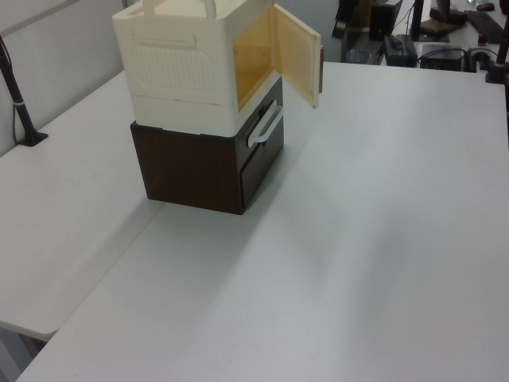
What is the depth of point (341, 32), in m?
0.894
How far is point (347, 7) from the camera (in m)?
0.843
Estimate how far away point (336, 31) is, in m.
0.896
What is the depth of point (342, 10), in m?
0.968
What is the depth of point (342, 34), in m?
0.905
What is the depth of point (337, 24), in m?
0.886
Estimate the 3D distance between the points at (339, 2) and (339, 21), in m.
0.033
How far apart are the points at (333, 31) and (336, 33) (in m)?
0.009
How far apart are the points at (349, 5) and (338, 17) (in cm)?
2.9
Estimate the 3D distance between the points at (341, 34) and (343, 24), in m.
0.025
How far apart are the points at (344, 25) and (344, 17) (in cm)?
3.4
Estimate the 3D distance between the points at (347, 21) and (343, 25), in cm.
2.6
